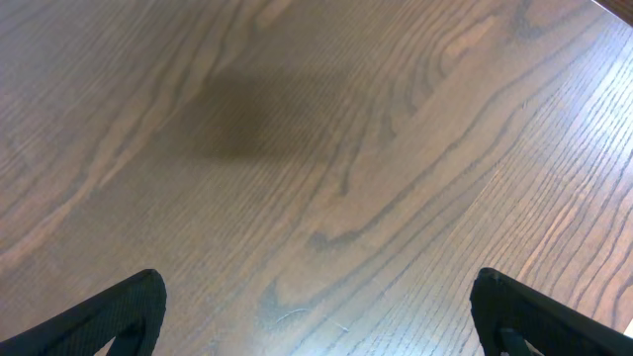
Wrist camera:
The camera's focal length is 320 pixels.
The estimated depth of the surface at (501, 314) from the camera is 3.1 inches.
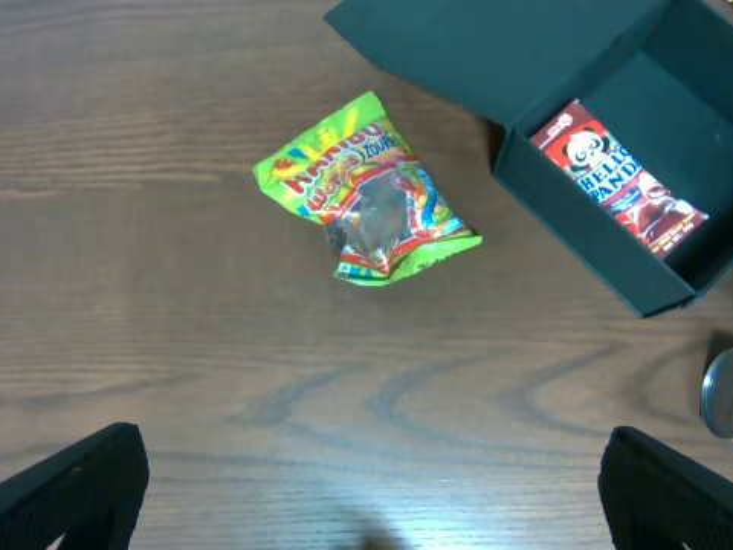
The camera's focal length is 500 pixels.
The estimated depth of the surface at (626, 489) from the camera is 3.4 inches.
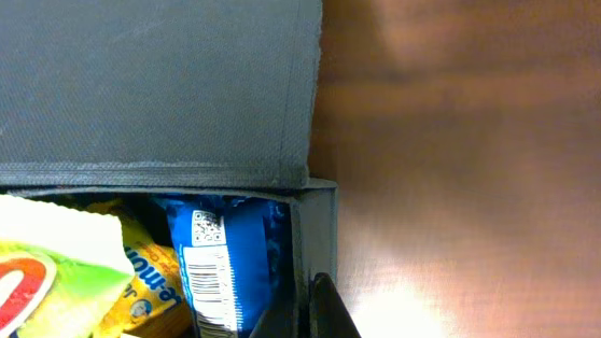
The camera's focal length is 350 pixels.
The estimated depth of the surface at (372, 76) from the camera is 6.0 inches.
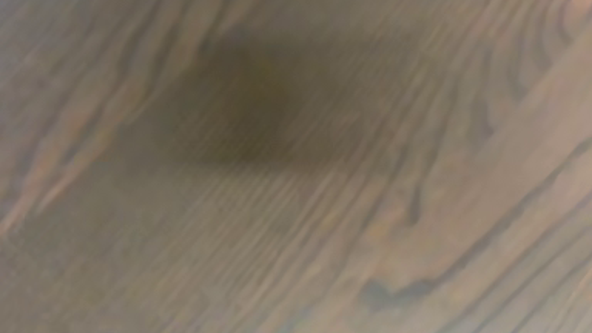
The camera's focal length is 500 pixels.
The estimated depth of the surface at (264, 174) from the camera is 12.6 inches.
